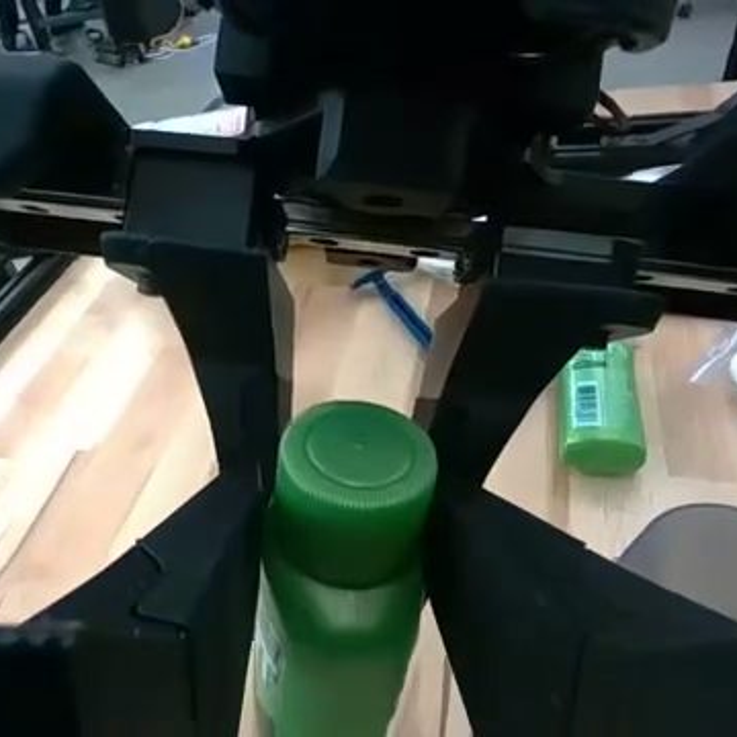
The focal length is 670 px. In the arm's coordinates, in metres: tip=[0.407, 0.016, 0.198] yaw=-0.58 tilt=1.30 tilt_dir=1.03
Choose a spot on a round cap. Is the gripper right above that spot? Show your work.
Round cap: at (351, 475)
Where the gripper would land: (339, 490)
Error right in the picture ≈ 0.001 m
Error up in the picture ≈ -0.011 m (measured parallel to the ground, though from here the point appears above the landing spot)
Picture right, in the arm's axes = (cos(yaw), sin(yaw)) = (cos(-0.58), sin(-0.58)) = (0.836, -0.548)
Picture up, in the arm's axes = (-sin(yaw), cos(yaw)) = (0.548, 0.836)
Move = error right × picture right + error up × picture up = 0.001 × (0.836, -0.548) + (-0.011) × (0.548, 0.836) = (-0.005, -0.010) m
Target = tip + move = (0.407, 0.016) + (-0.005, -0.010) = (0.402, 0.006) m
Distance to move = √((-0.005)² + (-0.010)²) = 0.011 m
Lined up (within 0.02 m)? 0.011 < 0.02, so yes
